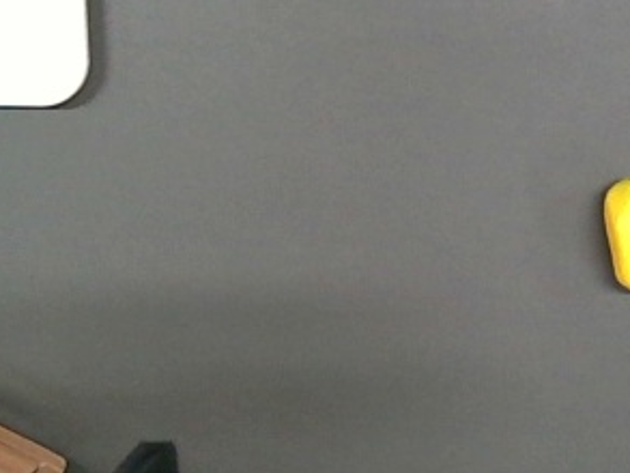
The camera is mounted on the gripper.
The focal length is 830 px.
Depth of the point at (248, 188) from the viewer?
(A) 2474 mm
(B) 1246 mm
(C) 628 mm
(C)

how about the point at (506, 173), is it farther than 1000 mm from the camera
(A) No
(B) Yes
(A)

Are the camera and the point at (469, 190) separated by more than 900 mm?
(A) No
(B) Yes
(A)

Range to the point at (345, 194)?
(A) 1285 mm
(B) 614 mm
(B)

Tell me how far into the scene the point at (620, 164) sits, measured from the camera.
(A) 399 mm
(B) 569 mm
(B)

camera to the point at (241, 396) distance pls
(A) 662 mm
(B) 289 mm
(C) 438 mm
(A)

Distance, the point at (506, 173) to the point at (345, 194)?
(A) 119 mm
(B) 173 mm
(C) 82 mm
(A)

